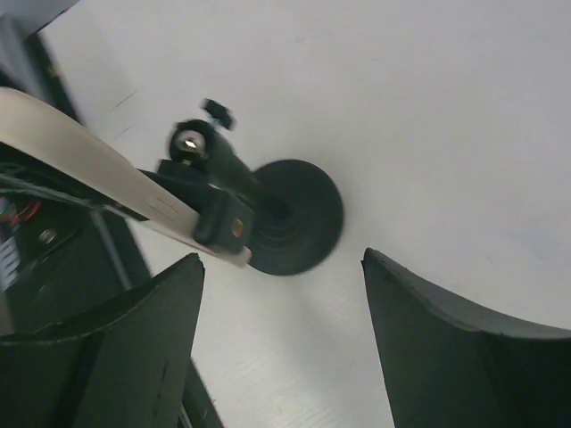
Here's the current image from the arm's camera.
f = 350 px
Query: How far does the camera sit from the phone near <81, 156> in inches? Round it.
Result: 4 inches.
Query: Measure how far the phone near <81, 156> and pixel <500, 197> are from each other. I need it in inches. Round it.
Result: 12 inches.
Query: Is the gap between the camera and pixel <161, 146> smaller than 30 inches? Answer yes or no.
Result: Yes.
Query: Taking depth into account, what's the distance between pixel <549, 62> and pixel <161, 146> in inches? Round it.
Result: 16 inches.
Query: Please tell me the depth of pixel <357, 102> as seen from the camera. I need it in inches. Round it.
Result: 14 inches.
Query: How far off is pixel <107, 291> from pixel <423, 264> in inches? Round it.
Result: 12 inches.
Query: Give me the depth of pixel <107, 291>. I need it in inches. Round it.
Result: 14 inches.
